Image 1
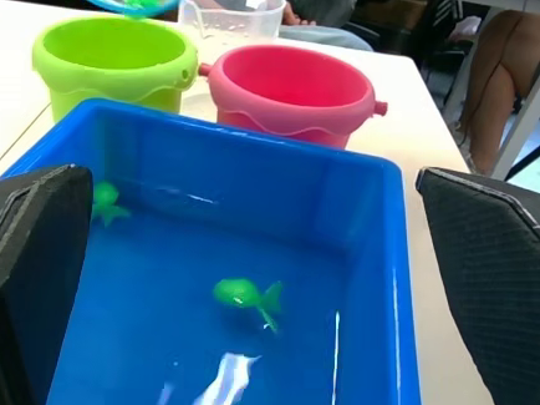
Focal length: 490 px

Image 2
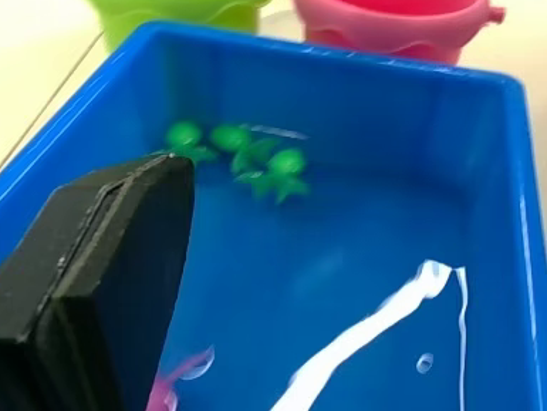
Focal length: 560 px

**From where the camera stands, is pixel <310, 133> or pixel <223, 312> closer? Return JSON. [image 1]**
{"value": "pixel <223, 312>"}

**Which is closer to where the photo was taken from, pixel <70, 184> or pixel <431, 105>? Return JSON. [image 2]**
{"value": "pixel <70, 184>"}

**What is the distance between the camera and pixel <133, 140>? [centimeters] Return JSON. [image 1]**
{"value_cm": 29}

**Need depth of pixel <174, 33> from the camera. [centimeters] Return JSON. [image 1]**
{"value_cm": 36}

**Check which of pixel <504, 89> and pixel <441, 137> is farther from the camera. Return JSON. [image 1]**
{"value": "pixel <504, 89>"}

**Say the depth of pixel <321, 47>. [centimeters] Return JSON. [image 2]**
{"value_cm": 27}

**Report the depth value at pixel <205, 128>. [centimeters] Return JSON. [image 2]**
{"value_cm": 31}

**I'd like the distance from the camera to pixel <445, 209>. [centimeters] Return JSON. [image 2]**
{"value_cm": 28}

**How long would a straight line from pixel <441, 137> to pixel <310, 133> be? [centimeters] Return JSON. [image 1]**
{"value_cm": 25}

